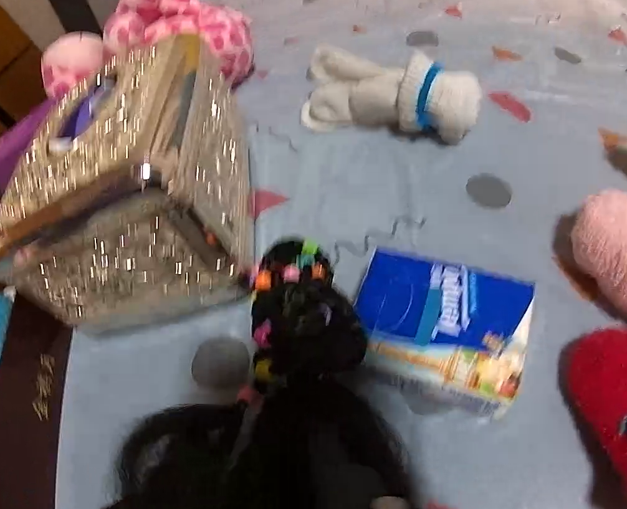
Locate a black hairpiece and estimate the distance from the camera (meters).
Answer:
(300, 344), 0.129 meters

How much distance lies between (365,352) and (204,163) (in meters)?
0.099

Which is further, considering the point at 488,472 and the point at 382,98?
the point at 382,98

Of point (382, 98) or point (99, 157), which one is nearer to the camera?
point (99, 157)

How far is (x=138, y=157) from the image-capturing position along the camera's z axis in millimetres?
127

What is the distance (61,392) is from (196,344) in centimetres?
10.1

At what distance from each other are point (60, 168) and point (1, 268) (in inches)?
2.33

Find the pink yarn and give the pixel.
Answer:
(624, 257)

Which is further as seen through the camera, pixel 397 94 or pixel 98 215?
pixel 397 94

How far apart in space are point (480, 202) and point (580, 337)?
89mm

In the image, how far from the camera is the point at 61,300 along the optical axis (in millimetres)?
168

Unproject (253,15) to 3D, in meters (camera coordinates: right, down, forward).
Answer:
(-0.069, -0.348, 0.469)

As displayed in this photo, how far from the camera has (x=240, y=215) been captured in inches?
7.20

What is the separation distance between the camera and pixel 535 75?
0.813 ft

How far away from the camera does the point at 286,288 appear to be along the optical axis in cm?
14.6

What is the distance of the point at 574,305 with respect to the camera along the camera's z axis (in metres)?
0.150

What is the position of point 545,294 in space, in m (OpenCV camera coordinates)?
(0.110, 0.013, 0.158)

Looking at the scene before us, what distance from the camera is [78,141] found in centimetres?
14.5

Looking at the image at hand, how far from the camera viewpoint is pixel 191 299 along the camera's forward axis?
18.4 cm
